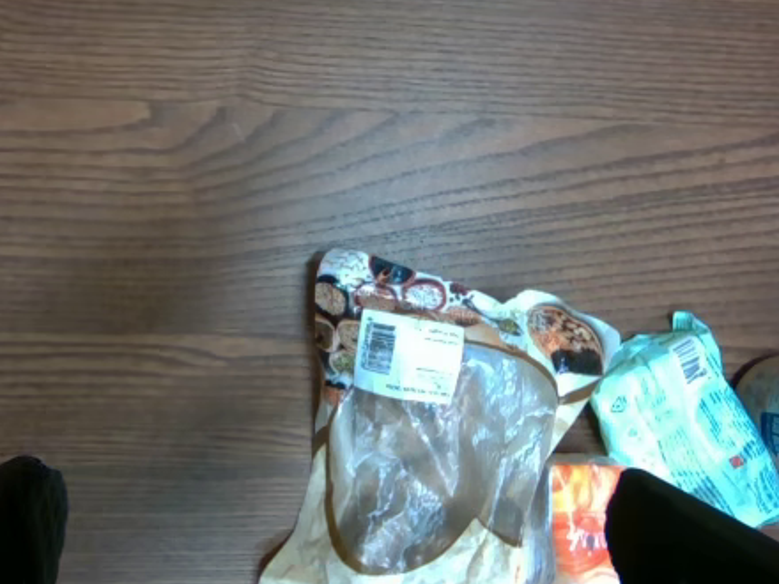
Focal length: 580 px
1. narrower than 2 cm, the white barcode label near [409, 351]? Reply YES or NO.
NO
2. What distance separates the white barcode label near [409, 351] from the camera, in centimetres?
27.0 cm
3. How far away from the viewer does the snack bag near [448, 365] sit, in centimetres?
27.0 cm
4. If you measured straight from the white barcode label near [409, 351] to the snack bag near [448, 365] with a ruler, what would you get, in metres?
0.019 m
